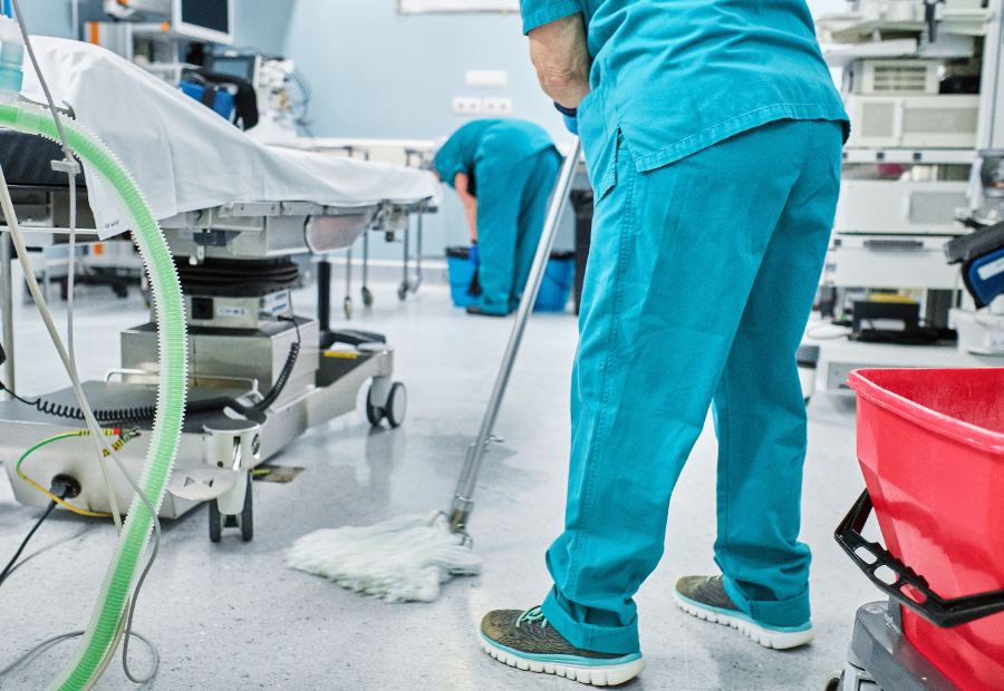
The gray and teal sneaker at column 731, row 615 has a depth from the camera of 249.3 centimeters.
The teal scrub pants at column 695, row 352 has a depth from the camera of 215.7 centimeters.
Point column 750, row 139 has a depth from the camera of 212.5 centimeters.
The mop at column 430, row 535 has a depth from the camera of 273.9 centimeters.
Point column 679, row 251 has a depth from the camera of 213.0 centimeters.
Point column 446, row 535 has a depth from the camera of 274.9 centimeters.
